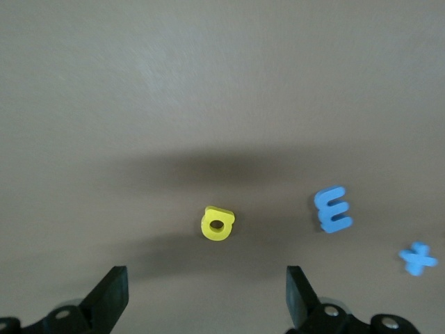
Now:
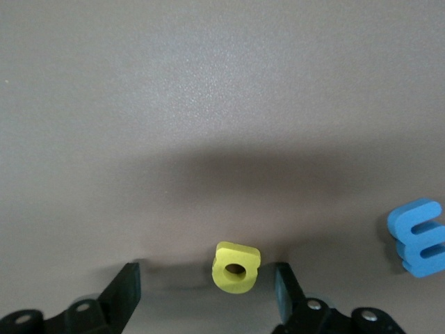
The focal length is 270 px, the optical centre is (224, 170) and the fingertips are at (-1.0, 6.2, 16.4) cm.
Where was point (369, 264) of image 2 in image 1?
[301, 225]
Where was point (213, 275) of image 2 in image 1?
[202, 228]
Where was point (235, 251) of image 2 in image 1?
[218, 212]
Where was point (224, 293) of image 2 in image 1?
[209, 240]
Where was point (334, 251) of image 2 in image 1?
[280, 216]
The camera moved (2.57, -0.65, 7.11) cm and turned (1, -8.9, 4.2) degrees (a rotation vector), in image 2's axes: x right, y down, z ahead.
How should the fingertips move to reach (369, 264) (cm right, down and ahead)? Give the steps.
Same point in image 1: (301, 225)
Lens distortion: small
Without the rotation = (301, 225) rotated by (-1, 8.9, -4.2) degrees = (354, 226)
Shift in y = 226 − 264 = -38 px
Pixels from centre = 226 − 170 = 56 px
Depth = (focal length × move down − pixels from centre × move ahead) ÷ shift = (270 × (-0.65) − 56 × 7.11) ÷ (-38) = (-175.5 − 398.16) ÷ (-38) = -573.66 ÷ (-38) = 15.1 cm
Right of the camera = (x − centre x) × depth ÷ focal length = (369 − 224) × 15.1 ÷ 270 = 8.1 cm
Down from the camera = (y − centre y) × depth ÷ focal length = (264 − 170) × 15.1 ÷ 270 = 5.3 cm
From the fingertips = (right, down, depth) − fingertips = (8.1, 5.3, 15.1) − (-1.0, 6.2, 16.4) = (9.1, -0.9, -1.3) cm
Is that point where the fingertips would close? no
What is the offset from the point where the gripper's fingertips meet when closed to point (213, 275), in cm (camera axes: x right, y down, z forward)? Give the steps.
Same point in image 1: (202, 228)
Lens distortion: small
Without the rotation = (202, 228) rotated by (-1, 8.9, -4.2) degrees = (248, 233)
Shift in y = 233 − 275 = -42 px
Pixels from centre = 233 − 170 = 63 px
Depth = (focal length × move down − pixels from centre × move ahead) ÷ shift = (270 × (-0.65) − 63 × 7.11) ÷ (-42) = (-175.5 − 447.93) ÷ (-42) = -623.43 ÷ (-42) = 14.8 cm
Right of the camera = (x − centre x) × depth ÷ focal length = (213 − 224) × 14.8 ÷ 270 = -0.6 cm
Down from the camera = (y − centre y) × depth ÷ focal length = (275 − 170) × 14.8 ÷ 270 = 5.8 cm
From the fingertips = (right, down, depth) − fingertips = (-0.6, 5.8, 14.8) − (-1.0, 6.2, 16.4) = (0.4, -0.4, -1.6) cm
Is that point where the fingertips would close? yes
